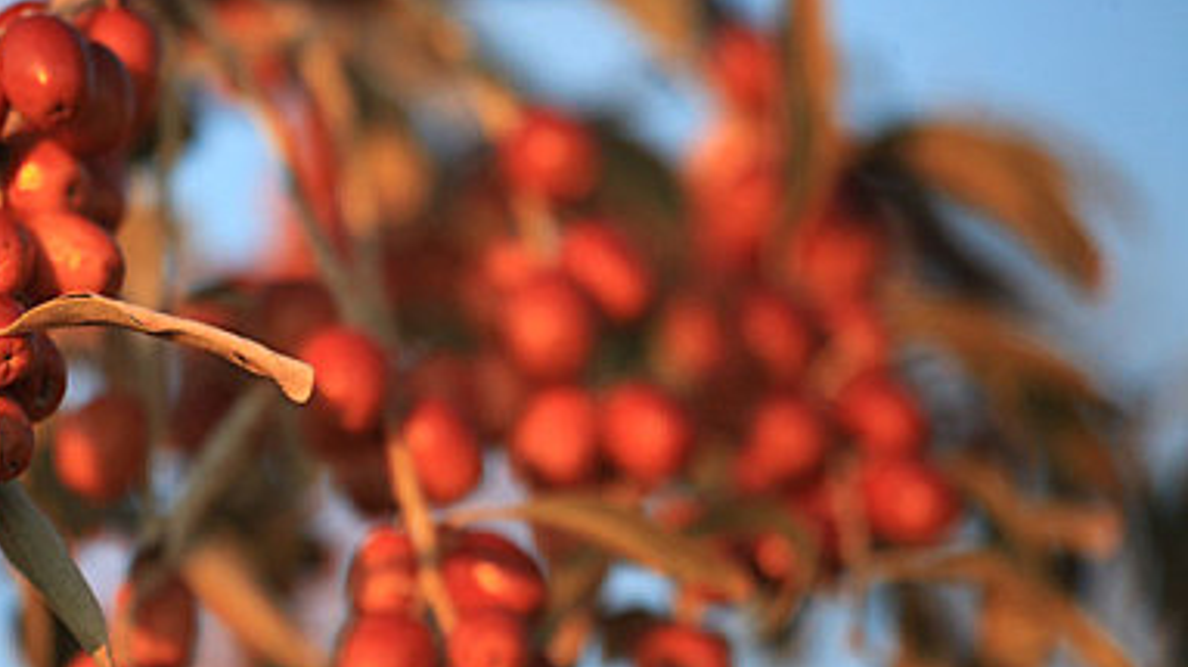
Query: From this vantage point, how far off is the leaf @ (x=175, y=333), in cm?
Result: ~26.1 centimeters
